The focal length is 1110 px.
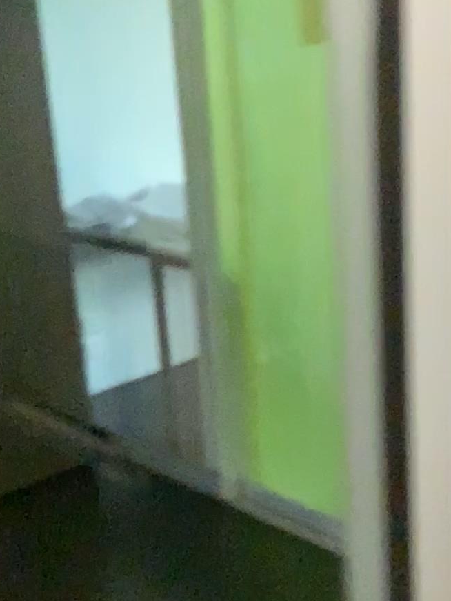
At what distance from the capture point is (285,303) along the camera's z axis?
307cm

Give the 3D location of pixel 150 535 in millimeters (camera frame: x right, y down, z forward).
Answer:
(-222, 698, 3266)

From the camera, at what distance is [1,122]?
3.35 metres

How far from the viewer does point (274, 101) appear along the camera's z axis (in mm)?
2938

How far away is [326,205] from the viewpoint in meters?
2.76

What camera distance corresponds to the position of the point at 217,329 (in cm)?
336

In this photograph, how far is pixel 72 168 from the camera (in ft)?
14.0

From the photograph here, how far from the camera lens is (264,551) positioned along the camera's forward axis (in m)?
3.13

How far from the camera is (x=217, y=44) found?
3051 millimetres

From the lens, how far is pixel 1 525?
3.38 metres
